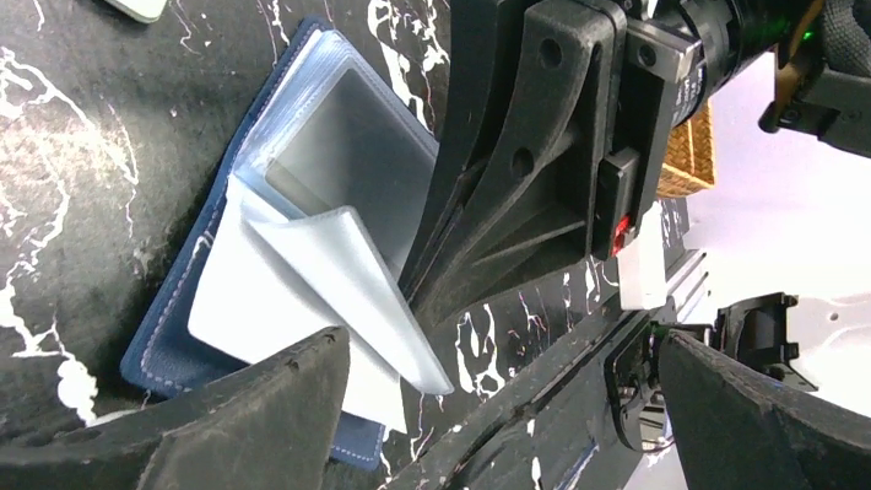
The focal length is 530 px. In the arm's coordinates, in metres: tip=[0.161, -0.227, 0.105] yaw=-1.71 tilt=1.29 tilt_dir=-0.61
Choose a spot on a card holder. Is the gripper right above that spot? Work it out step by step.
Card holder: pixel (153, 362)
Where the gripper would land: (288, 345)
Gap right in the image ≈ -0.051 m
Gap up in the image ≈ -0.007 m
Image right, in the arm's axes = (cos(yaw), sin(yaw)) = (cos(-1.71), sin(-1.71)) = (-0.139, -0.990)
Image up, in the arm's axes = (-sin(yaw), cos(yaw)) = (0.990, -0.139)
Move = gap right · image right + gap up · image up = -0.051 · (-0.139, -0.990) + (-0.007) · (0.990, -0.139) = (0.000, 0.051) m
Goal = tip + move = (0.161, -0.227) + (0.000, 0.051) = (0.161, -0.176) m
Length of the move = √(0.000² + 0.051²) = 0.051 m
Lined up (within 0.02 m)? 0.051 ≥ 0.02, so no
